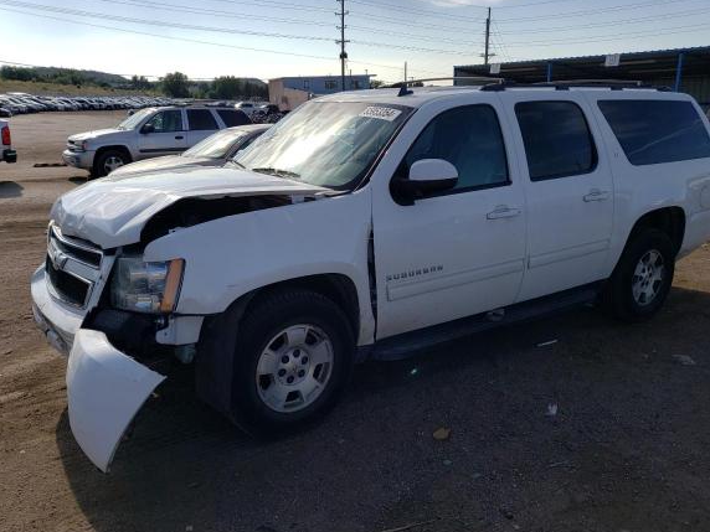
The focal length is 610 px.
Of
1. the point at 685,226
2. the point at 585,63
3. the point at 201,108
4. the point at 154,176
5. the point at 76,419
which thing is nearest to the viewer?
the point at 76,419

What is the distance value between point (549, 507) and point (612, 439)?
33.7 inches

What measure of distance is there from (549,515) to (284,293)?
5.67 ft

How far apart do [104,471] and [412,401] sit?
1.99 meters

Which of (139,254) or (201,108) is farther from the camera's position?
(201,108)

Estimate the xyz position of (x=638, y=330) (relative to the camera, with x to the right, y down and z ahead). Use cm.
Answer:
(248, 56, 531)

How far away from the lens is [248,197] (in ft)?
11.3

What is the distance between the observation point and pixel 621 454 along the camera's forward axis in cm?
343

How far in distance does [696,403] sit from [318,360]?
8.42ft

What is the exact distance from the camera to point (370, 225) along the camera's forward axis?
356cm

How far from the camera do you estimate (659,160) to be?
523 cm

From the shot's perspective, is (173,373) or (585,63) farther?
(585,63)

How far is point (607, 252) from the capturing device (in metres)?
4.93

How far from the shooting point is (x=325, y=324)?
3451 mm

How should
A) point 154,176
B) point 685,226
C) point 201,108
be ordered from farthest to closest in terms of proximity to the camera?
1. point 201,108
2. point 685,226
3. point 154,176

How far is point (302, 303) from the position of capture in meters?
3.33

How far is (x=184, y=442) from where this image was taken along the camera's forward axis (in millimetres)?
3515

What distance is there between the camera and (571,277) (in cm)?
476

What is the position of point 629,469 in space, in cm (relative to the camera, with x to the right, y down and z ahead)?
(149, 110, 329)

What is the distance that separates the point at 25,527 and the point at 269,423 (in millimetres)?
1245

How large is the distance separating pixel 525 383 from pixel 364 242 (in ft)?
5.46

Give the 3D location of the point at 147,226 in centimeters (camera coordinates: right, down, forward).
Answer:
(-111, -21, 323)
